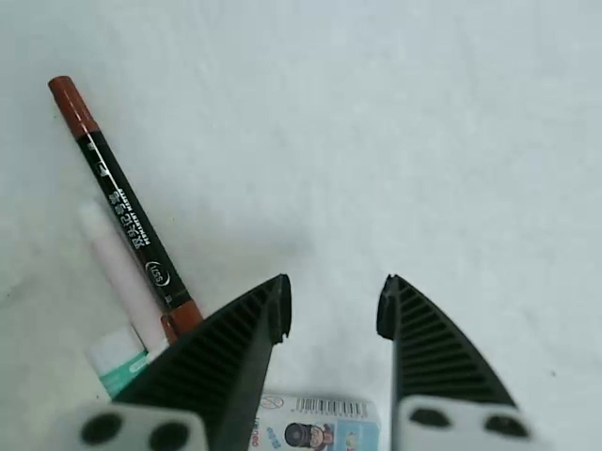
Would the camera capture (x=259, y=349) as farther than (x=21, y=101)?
No

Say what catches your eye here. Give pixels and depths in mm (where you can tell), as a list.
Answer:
- pen (123, 201): 174 mm
- box (315, 424)

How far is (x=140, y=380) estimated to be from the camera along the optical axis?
3.54 inches

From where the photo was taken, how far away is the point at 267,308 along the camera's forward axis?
118 mm

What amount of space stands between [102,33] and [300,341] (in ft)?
0.54

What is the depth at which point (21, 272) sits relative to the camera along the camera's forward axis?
0.626 feet

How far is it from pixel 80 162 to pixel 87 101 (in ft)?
0.09

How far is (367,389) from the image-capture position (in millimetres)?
200

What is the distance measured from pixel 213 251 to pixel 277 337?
0.274 ft

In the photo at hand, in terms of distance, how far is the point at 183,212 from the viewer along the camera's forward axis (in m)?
0.20

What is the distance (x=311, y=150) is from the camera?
0.20 m

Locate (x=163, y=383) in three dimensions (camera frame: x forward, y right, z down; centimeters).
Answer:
(8.9, -3.1, 3.3)

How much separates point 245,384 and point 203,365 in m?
0.01

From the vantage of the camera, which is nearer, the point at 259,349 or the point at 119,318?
the point at 259,349

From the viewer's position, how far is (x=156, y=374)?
91 millimetres

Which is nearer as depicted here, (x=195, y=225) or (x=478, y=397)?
(x=478, y=397)

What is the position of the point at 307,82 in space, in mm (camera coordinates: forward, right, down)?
(192, -1, -65)

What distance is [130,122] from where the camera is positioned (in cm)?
19.1
